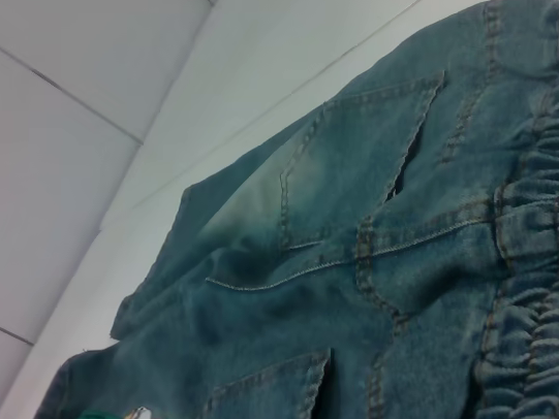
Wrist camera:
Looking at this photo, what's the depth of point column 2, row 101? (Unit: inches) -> Approx. 38.0 in.
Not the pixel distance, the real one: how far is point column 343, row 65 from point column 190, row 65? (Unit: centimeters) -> Approx. 64.1 cm.
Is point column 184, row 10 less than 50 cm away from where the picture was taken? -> No.
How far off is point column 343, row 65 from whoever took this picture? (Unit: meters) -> Approx. 0.558 m.
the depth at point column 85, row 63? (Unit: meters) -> Approx. 1.065 m.
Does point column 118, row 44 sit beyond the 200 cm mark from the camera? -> No.
